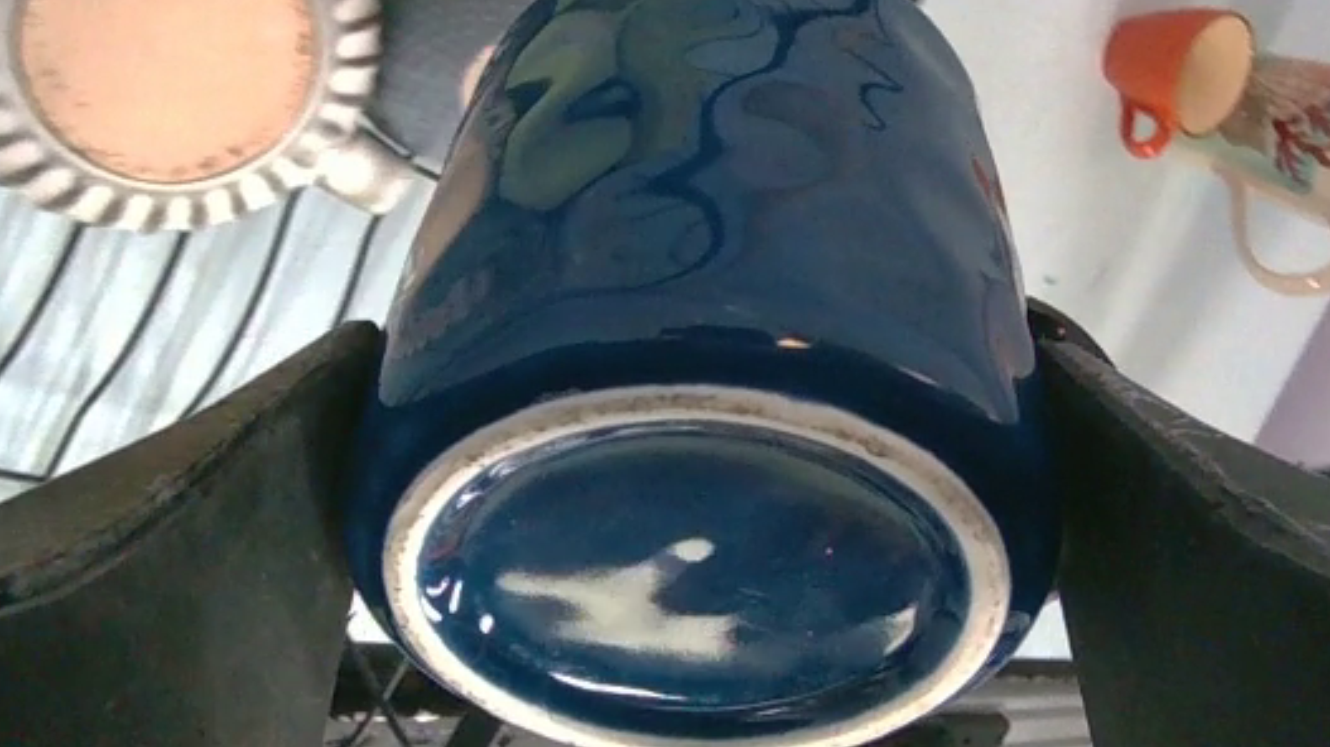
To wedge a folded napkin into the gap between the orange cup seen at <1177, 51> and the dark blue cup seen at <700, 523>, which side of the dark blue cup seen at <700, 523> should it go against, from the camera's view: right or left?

right

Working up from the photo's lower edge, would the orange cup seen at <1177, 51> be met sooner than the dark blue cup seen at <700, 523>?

no

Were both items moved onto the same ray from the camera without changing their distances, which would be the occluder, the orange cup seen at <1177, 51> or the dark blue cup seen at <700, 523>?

the dark blue cup

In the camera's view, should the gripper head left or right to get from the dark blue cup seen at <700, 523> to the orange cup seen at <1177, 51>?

right

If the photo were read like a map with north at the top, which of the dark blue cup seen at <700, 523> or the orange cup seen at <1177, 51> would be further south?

the dark blue cup

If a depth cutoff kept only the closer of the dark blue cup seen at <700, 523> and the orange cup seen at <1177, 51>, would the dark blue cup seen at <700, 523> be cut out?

no

